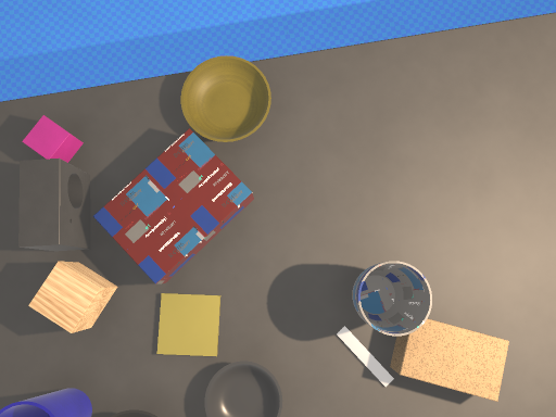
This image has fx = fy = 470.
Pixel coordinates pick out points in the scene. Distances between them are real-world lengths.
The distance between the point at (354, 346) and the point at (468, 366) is 12.2 cm.
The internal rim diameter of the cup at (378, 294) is 6.8 cm.
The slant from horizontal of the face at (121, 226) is 0°.
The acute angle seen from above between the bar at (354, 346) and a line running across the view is 47°.
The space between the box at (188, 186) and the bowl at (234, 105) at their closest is 0.4 cm.
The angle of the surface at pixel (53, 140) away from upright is 90°.
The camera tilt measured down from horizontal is 82°.
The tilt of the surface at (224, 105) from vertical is 90°.
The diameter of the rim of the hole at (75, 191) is 4.1 cm.
